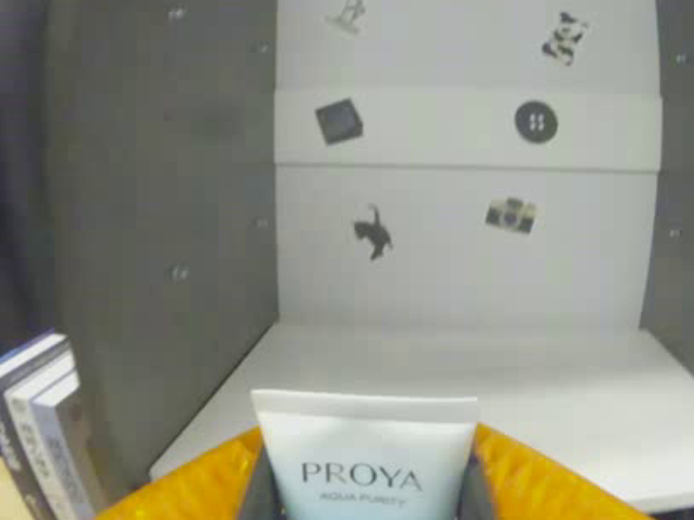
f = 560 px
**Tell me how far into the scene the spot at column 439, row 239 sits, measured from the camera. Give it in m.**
Around 0.494 m.

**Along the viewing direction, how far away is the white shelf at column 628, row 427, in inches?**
Depth: 12.0 in.

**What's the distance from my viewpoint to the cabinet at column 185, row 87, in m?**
It's 0.305 m away.

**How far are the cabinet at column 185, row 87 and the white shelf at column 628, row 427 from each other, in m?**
That's roughly 0.360 m.

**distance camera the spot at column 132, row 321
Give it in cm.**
Roughly 26.3 cm from the viewpoint.

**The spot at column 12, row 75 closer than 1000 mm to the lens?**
Yes.

